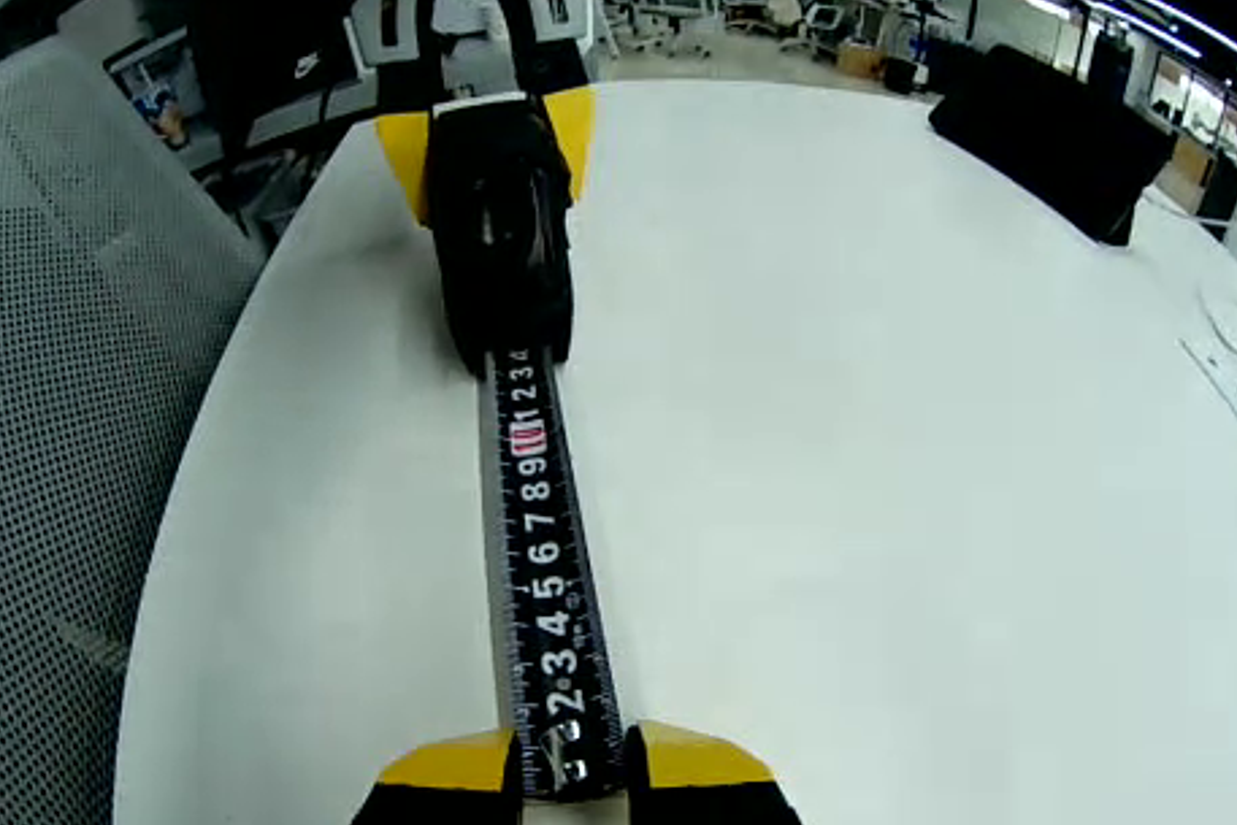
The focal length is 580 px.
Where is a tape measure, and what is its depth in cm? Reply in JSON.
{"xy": [550, 620], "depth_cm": 13.6}
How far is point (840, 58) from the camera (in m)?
3.22
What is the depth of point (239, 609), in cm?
15.3
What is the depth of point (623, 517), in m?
0.17
